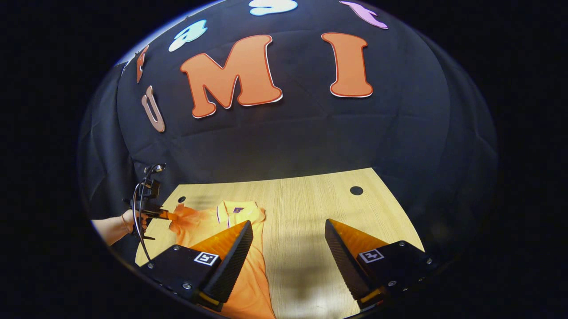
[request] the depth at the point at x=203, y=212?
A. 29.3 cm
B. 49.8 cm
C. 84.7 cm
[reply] B.
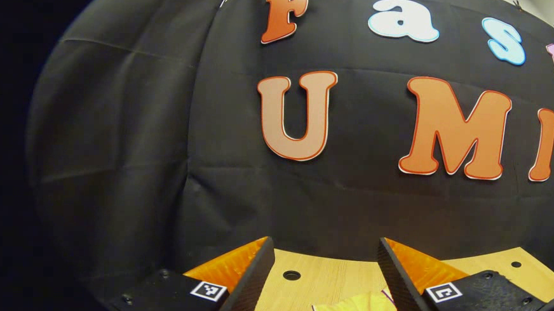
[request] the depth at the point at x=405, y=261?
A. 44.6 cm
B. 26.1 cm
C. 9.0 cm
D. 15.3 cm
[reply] C.
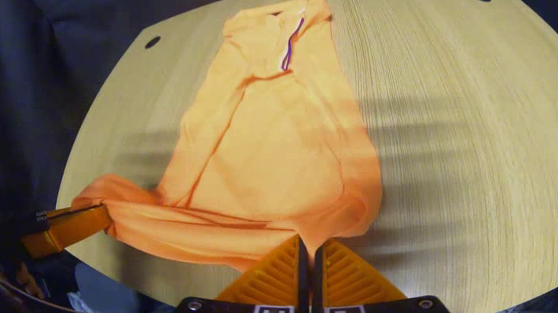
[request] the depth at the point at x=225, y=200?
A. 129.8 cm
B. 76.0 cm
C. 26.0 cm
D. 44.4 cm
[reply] C.
